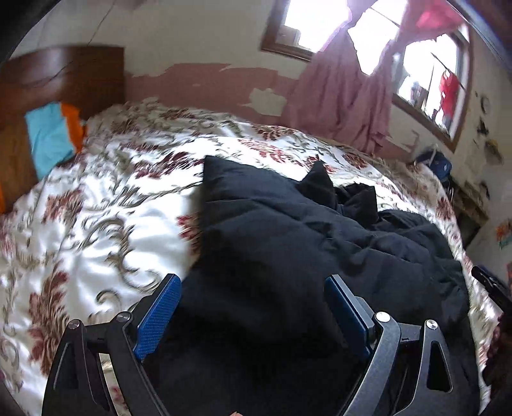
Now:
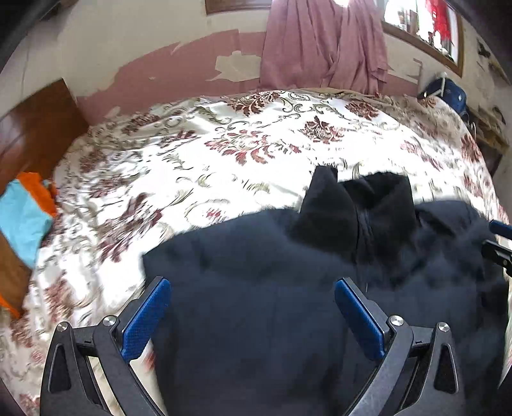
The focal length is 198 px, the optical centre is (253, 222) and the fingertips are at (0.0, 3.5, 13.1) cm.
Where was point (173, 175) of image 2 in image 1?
[213, 147]
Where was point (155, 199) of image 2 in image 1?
[197, 156]
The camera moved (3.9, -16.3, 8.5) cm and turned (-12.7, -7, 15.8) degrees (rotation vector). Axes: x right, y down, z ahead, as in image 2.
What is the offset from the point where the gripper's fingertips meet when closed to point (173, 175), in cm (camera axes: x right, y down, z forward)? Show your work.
In image 1: (213, 147)
Lens distortion: small
Corrected for the turn = (213, 147) rotated by (12.7, 7, -15.8) degrees = (208, 107)
Shift in y = 107 − 175 = -68 px
Pixels from centre = 107 − 222 = -115 px
Depth = (focal length × move down − pixels from centre × move ahead) / shift = (198 × (-16.3) − (-115) × 8.5) / (-68) = (-3227.4 − (-977.5)) / (-68) = -2249.9 / (-68) = 33.1 cm
Right of the camera ≈ -14.5 cm
Down from the camera ≈ -8.5 cm
Offset = (right, down, depth) − fingertips = (-14.5, -8.5, 33.1) − (0.0, 3.5, 13.1) = (-14.5, -12.0, 20.0) cm
Between the fingers? no
